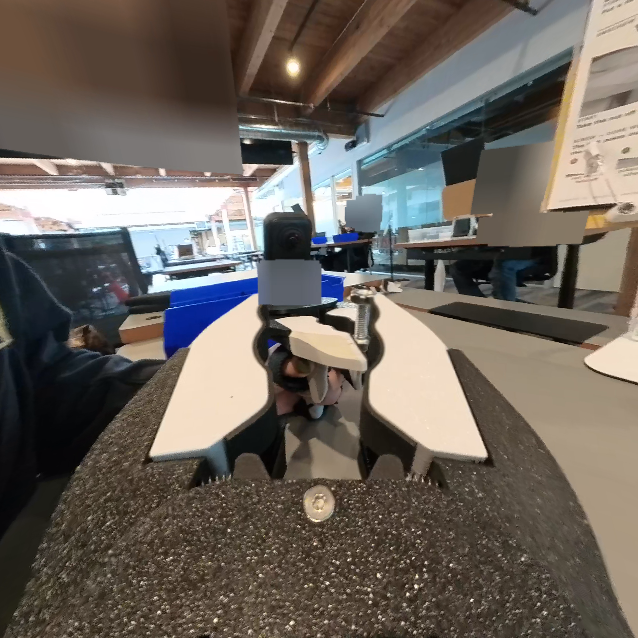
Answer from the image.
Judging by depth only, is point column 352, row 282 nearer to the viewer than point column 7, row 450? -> No.
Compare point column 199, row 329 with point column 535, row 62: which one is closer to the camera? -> Point column 199, row 329.
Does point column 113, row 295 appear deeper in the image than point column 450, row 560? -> Yes.
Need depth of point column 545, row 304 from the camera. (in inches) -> 104.0 in.
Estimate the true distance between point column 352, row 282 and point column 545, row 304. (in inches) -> 110.0 in.
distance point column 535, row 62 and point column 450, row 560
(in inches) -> 182.0 in.
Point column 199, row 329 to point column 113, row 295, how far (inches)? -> 46.8 in.
